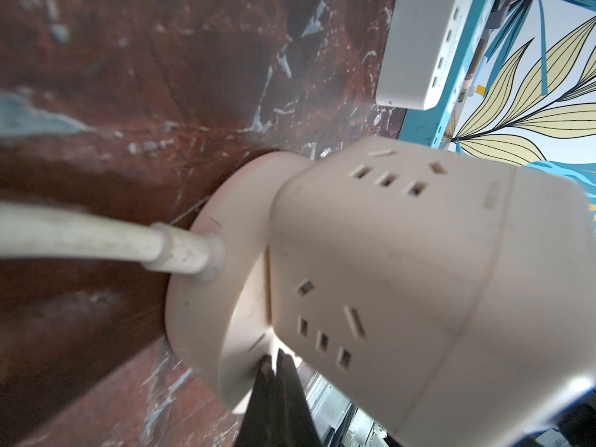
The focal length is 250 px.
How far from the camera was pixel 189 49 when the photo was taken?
2.38 inches

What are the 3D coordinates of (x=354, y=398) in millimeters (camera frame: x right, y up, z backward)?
(15, -44, -69)

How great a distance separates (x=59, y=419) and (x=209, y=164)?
3.14 inches

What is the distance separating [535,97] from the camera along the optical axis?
625mm

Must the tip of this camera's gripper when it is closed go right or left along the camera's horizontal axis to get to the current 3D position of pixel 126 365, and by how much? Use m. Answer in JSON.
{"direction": "left", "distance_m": 0.047}

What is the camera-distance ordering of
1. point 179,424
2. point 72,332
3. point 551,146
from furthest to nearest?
point 551,146 → point 179,424 → point 72,332

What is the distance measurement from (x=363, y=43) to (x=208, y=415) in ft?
0.67

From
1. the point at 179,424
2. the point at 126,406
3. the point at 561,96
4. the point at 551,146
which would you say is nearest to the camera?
the point at 126,406

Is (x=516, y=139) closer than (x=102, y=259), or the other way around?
(x=102, y=259)

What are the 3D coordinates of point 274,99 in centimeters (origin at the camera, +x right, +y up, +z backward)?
(-0.9, 4.3, -9.2)

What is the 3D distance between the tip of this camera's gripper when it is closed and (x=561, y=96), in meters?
0.83

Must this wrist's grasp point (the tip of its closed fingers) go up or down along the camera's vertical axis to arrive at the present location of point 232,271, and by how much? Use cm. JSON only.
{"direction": "up", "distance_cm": 3.8}

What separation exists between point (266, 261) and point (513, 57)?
828 mm

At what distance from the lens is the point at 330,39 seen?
0.356 feet

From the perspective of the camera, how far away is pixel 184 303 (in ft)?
0.24

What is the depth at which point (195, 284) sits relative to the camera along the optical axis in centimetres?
7.1

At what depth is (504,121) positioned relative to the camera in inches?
26.52

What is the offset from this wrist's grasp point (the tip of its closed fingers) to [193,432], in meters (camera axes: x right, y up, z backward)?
(-0.046, -0.052, -0.030)

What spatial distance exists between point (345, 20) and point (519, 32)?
0.74 metres

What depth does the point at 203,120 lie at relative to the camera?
7.1cm

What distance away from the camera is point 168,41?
5.6 centimetres

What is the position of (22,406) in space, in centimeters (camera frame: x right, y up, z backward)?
(-6.7, -4.2, -5.5)

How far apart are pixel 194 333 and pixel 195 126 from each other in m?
0.06

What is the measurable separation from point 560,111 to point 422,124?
0.61 metres

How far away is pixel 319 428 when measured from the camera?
49.4 cm

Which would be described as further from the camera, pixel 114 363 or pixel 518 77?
pixel 518 77

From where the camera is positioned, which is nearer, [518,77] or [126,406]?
[126,406]
